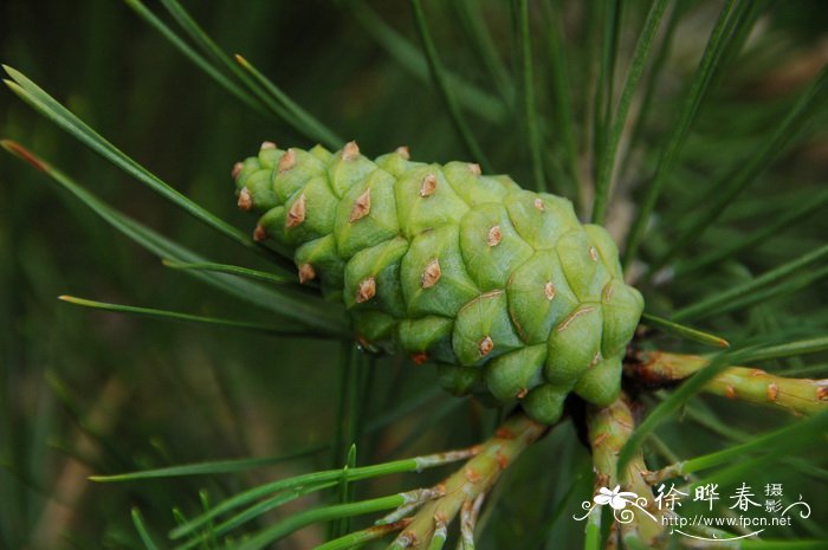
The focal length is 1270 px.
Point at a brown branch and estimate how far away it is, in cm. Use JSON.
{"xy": [733, 382], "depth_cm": 17.8}
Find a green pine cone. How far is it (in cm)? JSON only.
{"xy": [453, 270], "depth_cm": 17.7}
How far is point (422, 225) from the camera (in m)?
0.178
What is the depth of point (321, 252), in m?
0.180
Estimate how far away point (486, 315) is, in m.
0.175
